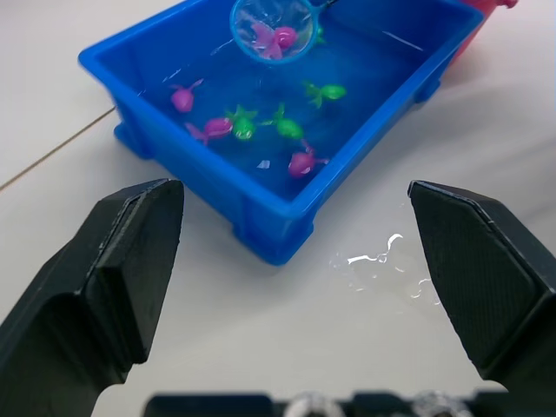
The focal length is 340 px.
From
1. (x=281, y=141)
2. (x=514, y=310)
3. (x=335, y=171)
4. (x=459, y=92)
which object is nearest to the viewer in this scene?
(x=514, y=310)

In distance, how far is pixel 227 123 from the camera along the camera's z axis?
0.275m

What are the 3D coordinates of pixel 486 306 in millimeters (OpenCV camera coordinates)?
(42, 20, 67)

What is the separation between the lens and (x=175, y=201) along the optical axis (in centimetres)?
9.3

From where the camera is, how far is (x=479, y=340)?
0.226 ft

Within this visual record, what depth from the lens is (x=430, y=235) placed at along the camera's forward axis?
89 mm

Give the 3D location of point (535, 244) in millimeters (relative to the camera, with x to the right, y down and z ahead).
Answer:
(49, 7, 63)

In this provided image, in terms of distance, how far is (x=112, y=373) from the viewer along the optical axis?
6.5 cm

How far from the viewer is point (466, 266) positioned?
73 mm

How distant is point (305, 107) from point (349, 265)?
14.1cm

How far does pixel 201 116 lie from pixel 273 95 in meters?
0.065

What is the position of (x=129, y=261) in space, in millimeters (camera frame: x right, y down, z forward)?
(-26, 10, 62)

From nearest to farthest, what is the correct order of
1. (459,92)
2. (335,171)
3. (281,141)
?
1. (335,171)
2. (281,141)
3. (459,92)

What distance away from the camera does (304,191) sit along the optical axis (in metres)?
0.189

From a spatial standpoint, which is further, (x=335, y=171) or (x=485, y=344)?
(x=335, y=171)

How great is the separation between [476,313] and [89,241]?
0.255ft

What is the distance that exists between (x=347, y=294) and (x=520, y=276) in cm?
18.1

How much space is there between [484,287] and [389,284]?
0.586ft

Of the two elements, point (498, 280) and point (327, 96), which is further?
point (327, 96)

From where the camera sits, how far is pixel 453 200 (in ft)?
0.257

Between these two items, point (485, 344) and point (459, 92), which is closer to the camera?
point (485, 344)

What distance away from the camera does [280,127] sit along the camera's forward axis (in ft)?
0.911

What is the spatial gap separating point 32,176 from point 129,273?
0.879ft
